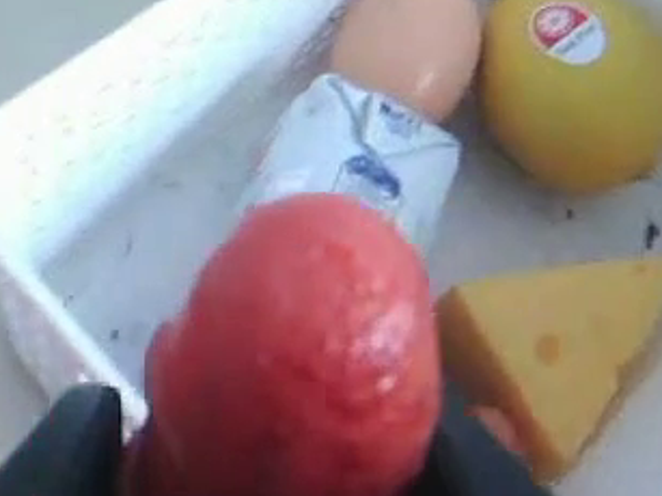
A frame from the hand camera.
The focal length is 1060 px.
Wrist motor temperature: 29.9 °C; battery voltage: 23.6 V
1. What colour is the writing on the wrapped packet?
The writing on the packet is blue.
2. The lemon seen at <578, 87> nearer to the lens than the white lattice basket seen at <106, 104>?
No.
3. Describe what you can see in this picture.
A rounded red object is close to the camera above a white container holding an egg, a round fruit with a sticker, a wrapped packet and a wedge of what looks like cheese.
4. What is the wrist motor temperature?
The wrist motor temperature is 29.9 °C.
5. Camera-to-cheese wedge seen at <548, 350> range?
Approximately 277mm.
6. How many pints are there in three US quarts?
There are six pints in three US quarts.
